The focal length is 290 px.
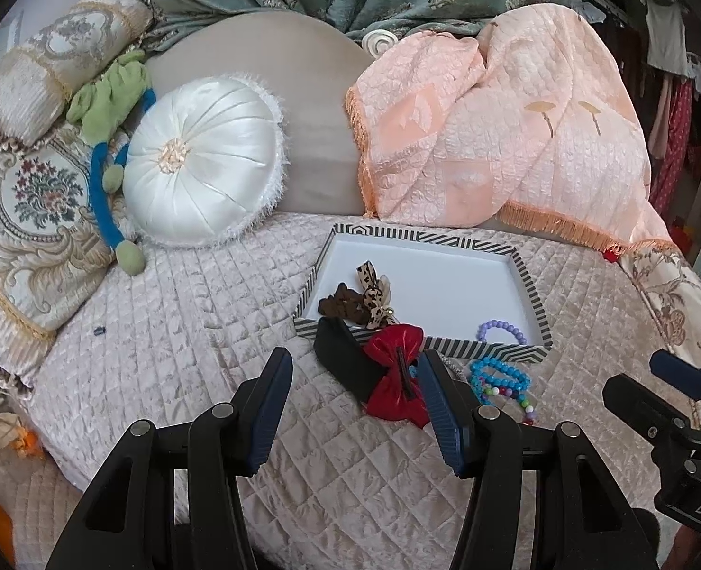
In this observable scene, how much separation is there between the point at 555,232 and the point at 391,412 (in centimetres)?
57.2

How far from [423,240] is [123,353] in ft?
1.694

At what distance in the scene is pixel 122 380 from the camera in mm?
290

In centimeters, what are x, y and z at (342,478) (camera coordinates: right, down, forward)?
(-0.8, 17.8, 22.8)

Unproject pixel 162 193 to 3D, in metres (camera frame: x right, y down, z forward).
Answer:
(-0.362, -0.177, 0.459)

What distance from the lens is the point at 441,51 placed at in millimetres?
451

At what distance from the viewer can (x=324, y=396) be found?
29.7cm

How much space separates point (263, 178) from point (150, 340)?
0.337 metres

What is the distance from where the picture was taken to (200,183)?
46.2 centimetres

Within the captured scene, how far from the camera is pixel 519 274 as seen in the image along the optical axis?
0.429 meters

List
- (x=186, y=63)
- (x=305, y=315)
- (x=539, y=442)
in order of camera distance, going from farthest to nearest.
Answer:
(x=186, y=63) → (x=305, y=315) → (x=539, y=442)

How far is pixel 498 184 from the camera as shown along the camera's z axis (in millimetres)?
498

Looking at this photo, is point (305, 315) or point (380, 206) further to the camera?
point (380, 206)

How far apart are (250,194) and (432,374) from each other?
48.8 centimetres

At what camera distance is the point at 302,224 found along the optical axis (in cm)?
59.6

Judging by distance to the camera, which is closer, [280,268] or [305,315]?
[305,315]

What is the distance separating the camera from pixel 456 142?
19.70 inches

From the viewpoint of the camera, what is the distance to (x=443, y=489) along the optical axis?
21.3 centimetres

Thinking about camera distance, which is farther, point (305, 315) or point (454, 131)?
point (454, 131)

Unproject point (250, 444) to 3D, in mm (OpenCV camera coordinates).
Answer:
(-27, 42, 67)

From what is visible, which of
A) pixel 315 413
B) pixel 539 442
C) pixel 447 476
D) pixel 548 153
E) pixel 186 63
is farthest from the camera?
pixel 186 63

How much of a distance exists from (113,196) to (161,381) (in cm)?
46.7

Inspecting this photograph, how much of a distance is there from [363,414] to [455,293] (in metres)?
0.235
